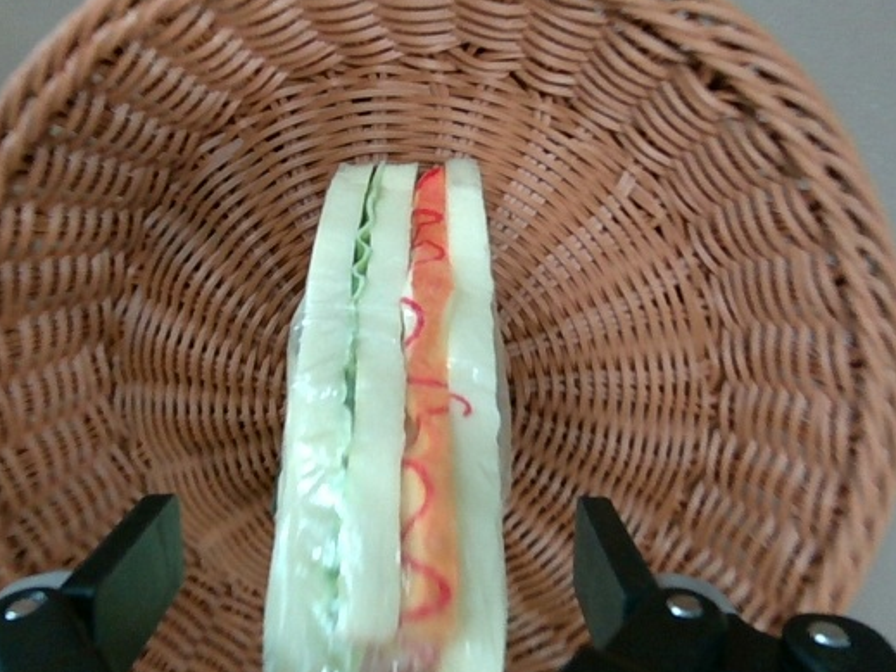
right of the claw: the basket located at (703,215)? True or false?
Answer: true
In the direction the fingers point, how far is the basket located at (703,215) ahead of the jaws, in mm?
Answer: The remaining forward travel before the fingers are even with the basket located at (703,215) is 67 millimeters.
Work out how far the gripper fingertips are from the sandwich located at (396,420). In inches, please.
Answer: Straight-line range from the fingertips to the sandwich located at (396,420): 1.0 inches.
